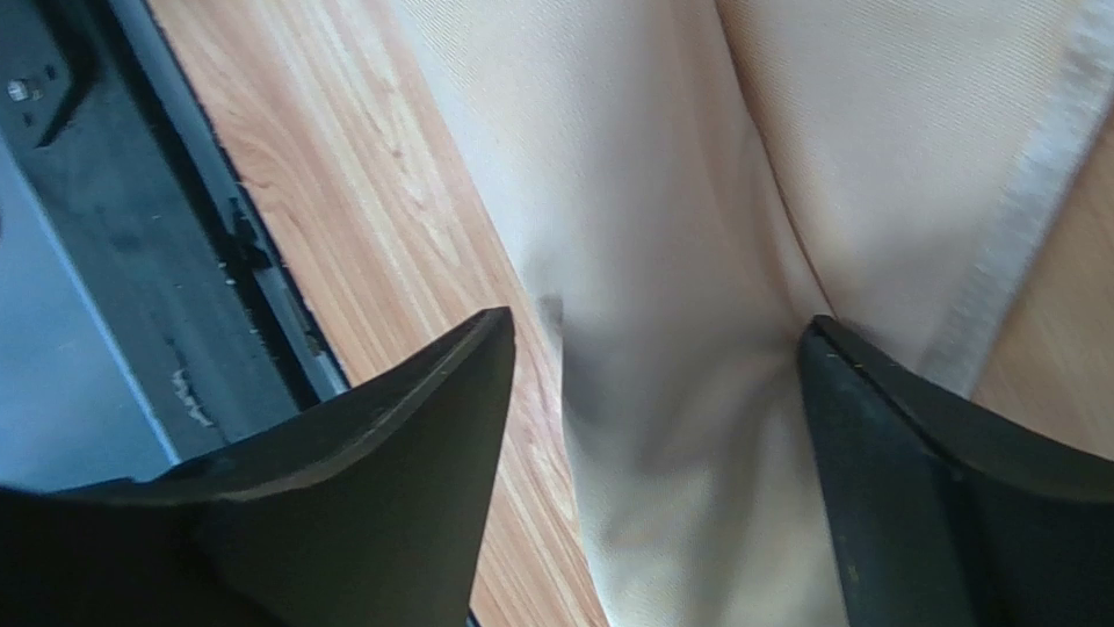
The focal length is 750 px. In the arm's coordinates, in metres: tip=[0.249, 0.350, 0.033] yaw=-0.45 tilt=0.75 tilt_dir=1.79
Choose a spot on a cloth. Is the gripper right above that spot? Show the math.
Cloth: pixel (778, 28)
Spot straight below the gripper: (659, 325)
Gap right in the image ≈ 0.016 m
Gap up in the image ≈ 0.057 m
Image right, in the arm's axes = (cos(yaw), sin(yaw)) = (cos(-0.45), sin(-0.45)) = (0.900, -0.435)
Image up, in the arm's axes = (-sin(yaw), cos(yaw)) = (0.435, 0.900)
Move = gap right × image right + gap up × image up = 0.016 × (0.900, -0.435) + 0.057 × (0.435, 0.900) = (0.039, 0.044) m
New position = tip + move = (0.249, 0.350) + (0.039, 0.044) = (0.288, 0.394) m
Length of the move = √(0.039² + 0.044²) = 0.059 m
Lined up (within 0.02 m)? 0.059 ≥ 0.02, so no
